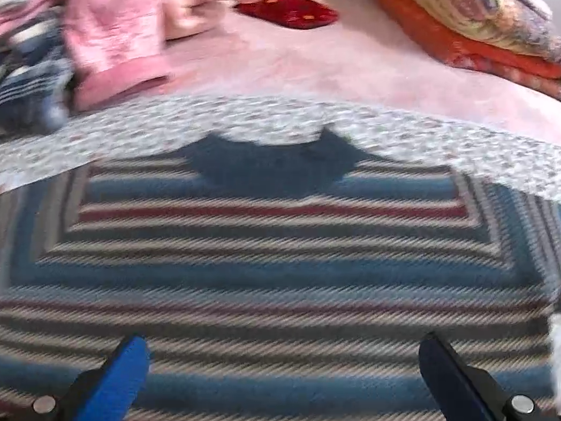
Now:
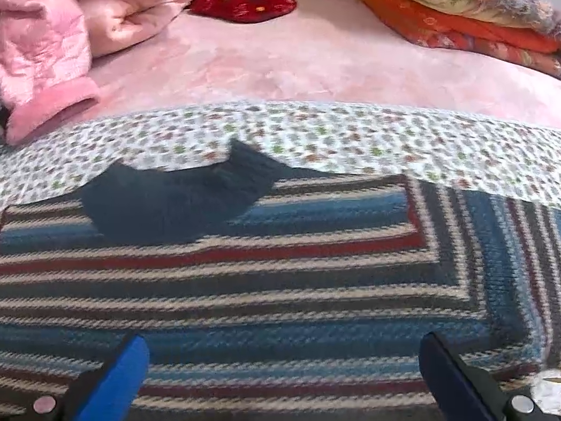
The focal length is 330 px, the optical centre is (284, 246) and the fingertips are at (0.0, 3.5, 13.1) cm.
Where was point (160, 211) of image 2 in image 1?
[265, 173]
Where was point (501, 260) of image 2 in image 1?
[520, 232]
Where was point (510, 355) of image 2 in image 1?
[531, 293]
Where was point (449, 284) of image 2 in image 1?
[485, 243]
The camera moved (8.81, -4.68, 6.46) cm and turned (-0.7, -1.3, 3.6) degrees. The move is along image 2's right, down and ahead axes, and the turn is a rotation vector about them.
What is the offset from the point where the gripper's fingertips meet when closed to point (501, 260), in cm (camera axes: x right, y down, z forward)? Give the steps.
Same point in image 1: (520, 232)
Lens distortion: too large to triangulate
Depth ≈ 22.7 cm
Right of the camera ≈ 17.7 cm
Down from the camera ≈ 1.1 cm
From the fingertips = (right, down, depth) - fingertips = (17.7, 1.1, 22.7) - (0.0, 3.5, 13.1) = (17.7, -2.4, 9.6) cm
Between the fingers? no
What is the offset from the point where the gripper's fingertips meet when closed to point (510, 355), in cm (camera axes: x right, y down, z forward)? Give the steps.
Same point in image 1: (531, 293)
Lens distortion: too large to triangulate
Depth ≈ 17.5 cm
Right of the camera ≈ 15.3 cm
Down from the camera ≈ 7.4 cm
From the fingertips = (right, down, depth) - fingertips = (15.3, 7.4, 17.5) - (0.0, 3.5, 13.1) = (15.3, 3.9, 4.4) cm
Between the fingers? no
